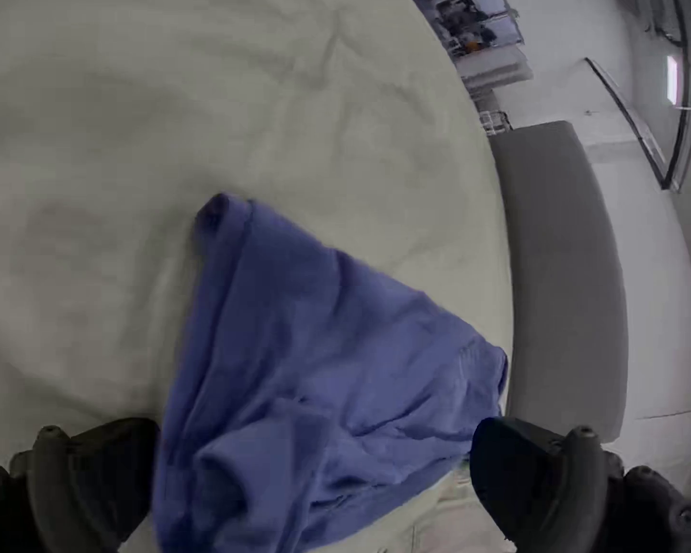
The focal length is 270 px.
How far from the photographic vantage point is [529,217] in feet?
3.301

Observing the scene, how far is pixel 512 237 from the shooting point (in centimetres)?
103.2

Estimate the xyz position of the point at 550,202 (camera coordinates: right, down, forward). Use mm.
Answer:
(901, -324, 954)

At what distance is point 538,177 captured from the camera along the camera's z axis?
1.016m

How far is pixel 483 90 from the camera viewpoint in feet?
15.926

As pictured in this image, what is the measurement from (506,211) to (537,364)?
0.657 metres

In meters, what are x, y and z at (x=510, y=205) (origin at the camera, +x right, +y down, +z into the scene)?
(0.753, -0.325, 1.080)

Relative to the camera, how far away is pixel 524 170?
107.4 cm

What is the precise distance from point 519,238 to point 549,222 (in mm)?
158

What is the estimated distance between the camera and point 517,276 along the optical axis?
97.5 centimetres

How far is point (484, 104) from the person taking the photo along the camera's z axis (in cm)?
546.9

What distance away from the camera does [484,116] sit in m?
4.592

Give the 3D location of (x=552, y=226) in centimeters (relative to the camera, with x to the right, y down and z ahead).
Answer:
(87.0, -21.3, 92.8)

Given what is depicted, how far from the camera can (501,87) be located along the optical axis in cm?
523.9
